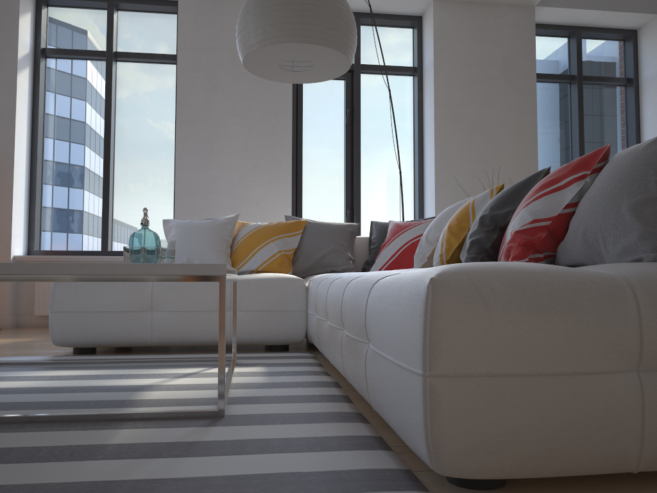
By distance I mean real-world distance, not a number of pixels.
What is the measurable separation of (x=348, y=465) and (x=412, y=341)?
1.10 ft

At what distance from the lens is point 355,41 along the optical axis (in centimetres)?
275

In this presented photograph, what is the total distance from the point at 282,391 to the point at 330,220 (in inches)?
142

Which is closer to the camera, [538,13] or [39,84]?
[39,84]

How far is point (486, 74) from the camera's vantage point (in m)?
5.30

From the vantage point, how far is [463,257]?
2.38 m

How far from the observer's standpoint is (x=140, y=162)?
5300 millimetres

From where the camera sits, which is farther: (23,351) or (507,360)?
(23,351)

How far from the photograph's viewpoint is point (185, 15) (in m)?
4.97

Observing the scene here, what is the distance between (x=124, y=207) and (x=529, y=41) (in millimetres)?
4105

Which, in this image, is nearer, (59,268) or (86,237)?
(59,268)

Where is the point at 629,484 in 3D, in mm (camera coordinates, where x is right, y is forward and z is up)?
(588, 1113, -466)

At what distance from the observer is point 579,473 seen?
1.04 metres

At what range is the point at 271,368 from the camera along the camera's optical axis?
248cm

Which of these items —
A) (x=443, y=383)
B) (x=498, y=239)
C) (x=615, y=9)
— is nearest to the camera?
(x=443, y=383)

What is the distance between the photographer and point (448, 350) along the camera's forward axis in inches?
39.0

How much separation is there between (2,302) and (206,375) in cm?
318

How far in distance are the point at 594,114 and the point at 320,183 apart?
298 centimetres

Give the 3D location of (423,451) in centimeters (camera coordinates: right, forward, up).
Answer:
(17, 101, -36)

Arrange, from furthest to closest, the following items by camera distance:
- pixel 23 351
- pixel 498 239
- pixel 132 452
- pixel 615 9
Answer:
pixel 615 9 > pixel 23 351 > pixel 498 239 > pixel 132 452

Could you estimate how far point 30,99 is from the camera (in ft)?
16.5

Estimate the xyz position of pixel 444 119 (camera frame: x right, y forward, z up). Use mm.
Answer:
(1069, 5222, 1169)

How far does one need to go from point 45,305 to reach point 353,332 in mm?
3917
